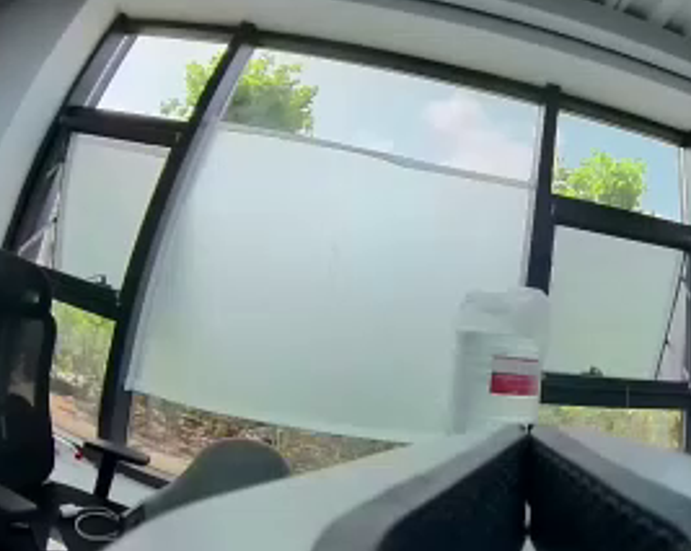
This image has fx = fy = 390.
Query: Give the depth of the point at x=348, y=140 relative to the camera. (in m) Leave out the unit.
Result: 1.85
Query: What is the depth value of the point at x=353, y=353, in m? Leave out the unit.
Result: 1.68
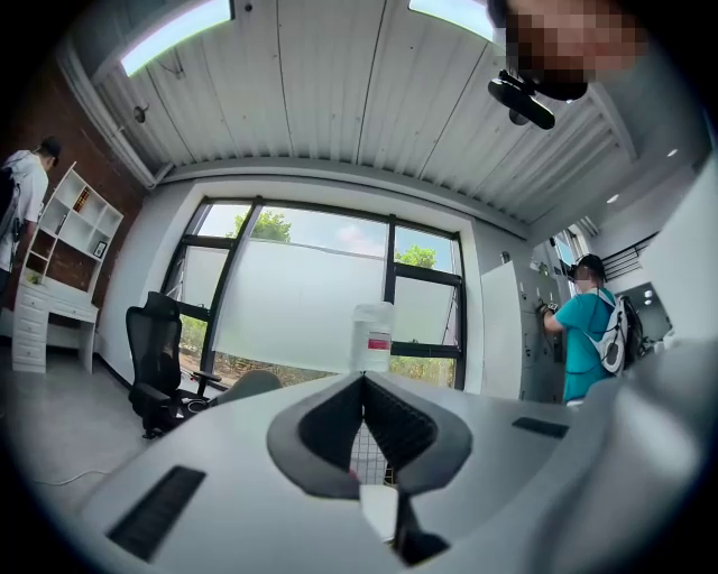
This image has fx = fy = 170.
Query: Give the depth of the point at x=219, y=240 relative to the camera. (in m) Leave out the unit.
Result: 1.61
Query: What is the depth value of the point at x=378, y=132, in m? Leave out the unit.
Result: 1.27
